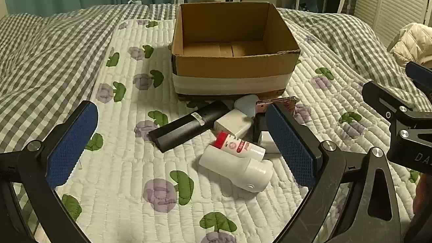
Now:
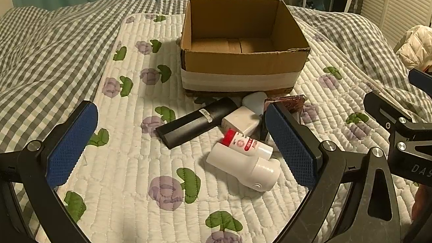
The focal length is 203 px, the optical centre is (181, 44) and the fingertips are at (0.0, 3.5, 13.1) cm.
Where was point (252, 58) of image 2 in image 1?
[243, 62]
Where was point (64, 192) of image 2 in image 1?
[61, 194]
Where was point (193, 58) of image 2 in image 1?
[184, 63]
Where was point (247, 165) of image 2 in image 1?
[239, 166]
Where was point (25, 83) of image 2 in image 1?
[20, 90]
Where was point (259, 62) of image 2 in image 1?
[250, 65]
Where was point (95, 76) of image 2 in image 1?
[89, 82]
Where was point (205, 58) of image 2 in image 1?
[197, 63]
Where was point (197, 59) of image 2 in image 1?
[188, 64]
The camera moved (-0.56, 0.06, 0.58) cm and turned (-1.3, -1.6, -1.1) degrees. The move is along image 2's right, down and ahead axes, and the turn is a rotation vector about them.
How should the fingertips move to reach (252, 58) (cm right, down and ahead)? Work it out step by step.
In image 1: (243, 62)
Lens distortion: small
With the camera's turn undone = (243, 62) rotated by (1.3, 1.6, 1.1) degrees = (249, 59)
Parallax in x = 249 - 252 = -3 px, too small to triangulate
Depth by eye ≈ 28.6 cm
Right of the camera ≈ 10.5 cm
Down from the camera ≈ 2.1 cm
From the fingertips = (right, down, depth) - fingertips = (10.5, 2.1, 28.6) - (0.0, 3.5, 13.1) = (10.5, -1.4, 15.5) cm
Would the fingertips close on that exact spot? no
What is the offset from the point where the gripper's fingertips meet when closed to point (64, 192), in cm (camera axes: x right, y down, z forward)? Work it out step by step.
In image 1: (61, 194)
Lens distortion: too large to triangulate
Depth by eye ≈ 17.0 cm
Right of the camera ≈ -14.6 cm
Down from the camera ≈ 18.5 cm
From the fingertips = (right, down, depth) - fingertips = (-14.6, 18.5, 17.0) - (0.0, 3.5, 13.1) = (-14.6, 15.0, 3.9) cm
Would the fingertips close on that exact spot? no
